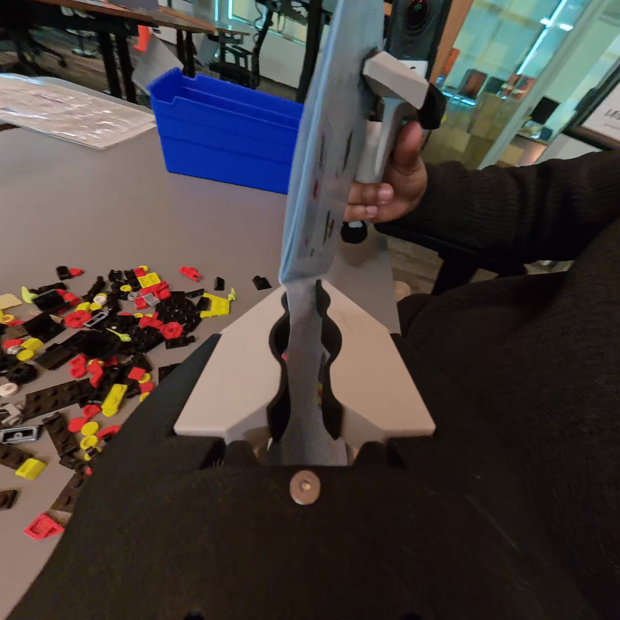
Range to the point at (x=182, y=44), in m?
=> 3.08 metres.
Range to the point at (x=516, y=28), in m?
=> 3.90 metres.
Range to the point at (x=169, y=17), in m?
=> 2.56 metres.
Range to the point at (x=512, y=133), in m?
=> 2.99 metres.
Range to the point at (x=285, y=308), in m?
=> 0.11 metres.
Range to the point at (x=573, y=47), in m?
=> 2.49 metres.
